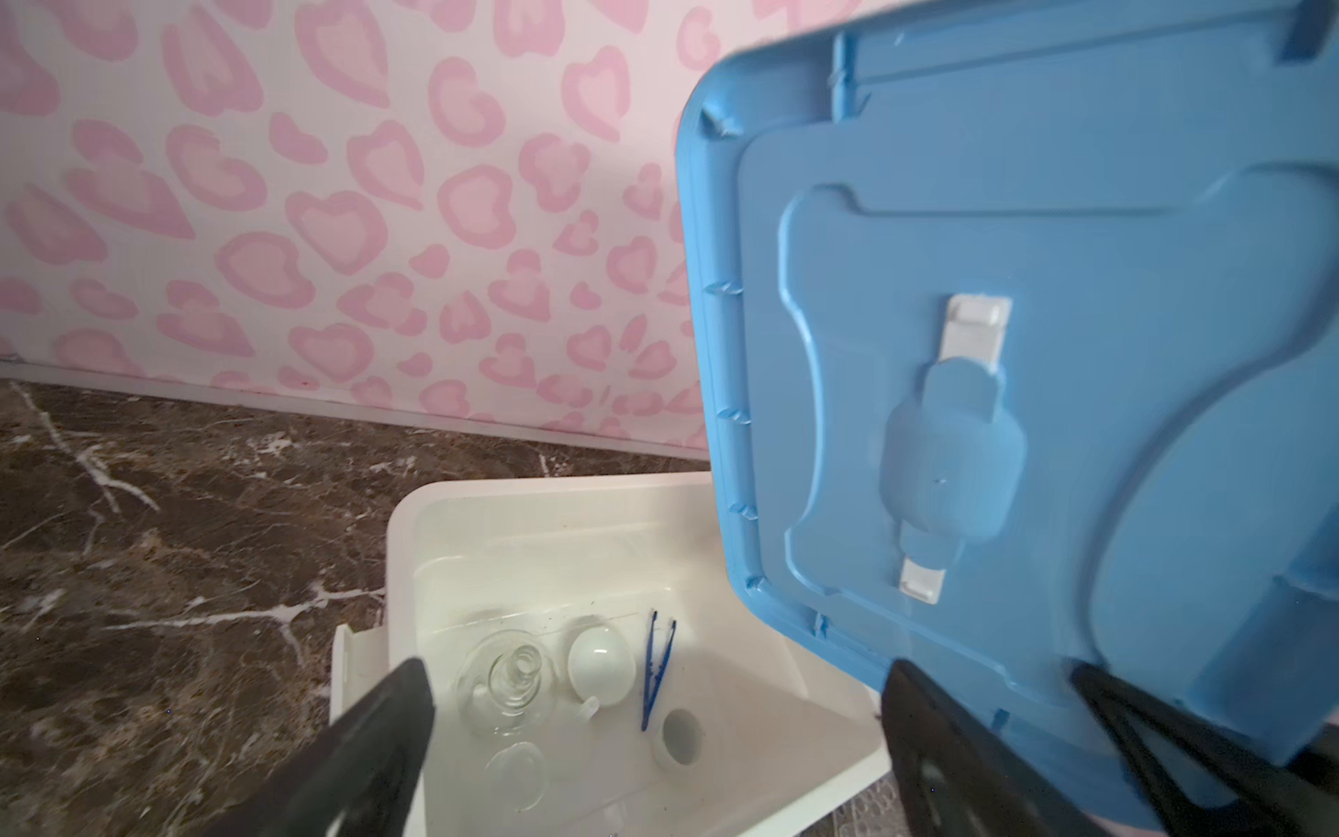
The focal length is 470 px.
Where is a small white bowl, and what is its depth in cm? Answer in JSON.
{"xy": [602, 664], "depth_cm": 43.2}
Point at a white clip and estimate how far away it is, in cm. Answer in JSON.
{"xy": [978, 315], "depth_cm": 17.8}
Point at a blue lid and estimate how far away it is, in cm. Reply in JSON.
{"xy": [1011, 207], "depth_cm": 15.7}
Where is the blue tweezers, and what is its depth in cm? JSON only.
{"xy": [648, 690], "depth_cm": 45.7}
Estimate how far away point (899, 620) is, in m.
0.266
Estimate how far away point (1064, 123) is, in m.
0.141
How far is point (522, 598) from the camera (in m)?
0.432
